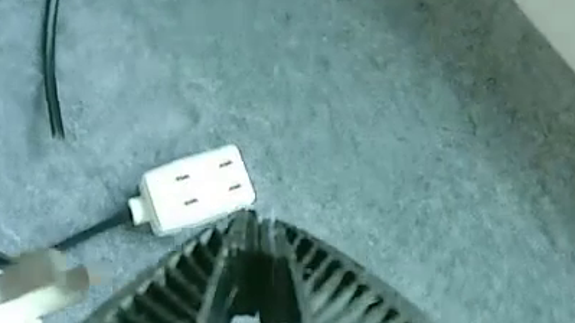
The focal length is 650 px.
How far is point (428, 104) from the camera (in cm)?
39.9
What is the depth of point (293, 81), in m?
0.365
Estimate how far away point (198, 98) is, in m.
0.338
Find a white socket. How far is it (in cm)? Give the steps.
Pixel: (189, 189)
Endpoints: (133, 211), (246, 173)
Apparent size = sqrt((246 - 133)^2 + (211 - 173)^2) = 119 px
Actual size ≈ 5.4 cm
Distance from the camera = focal length * actual size / apparent size = 650 * 5.4 / 119 = 29.5 cm
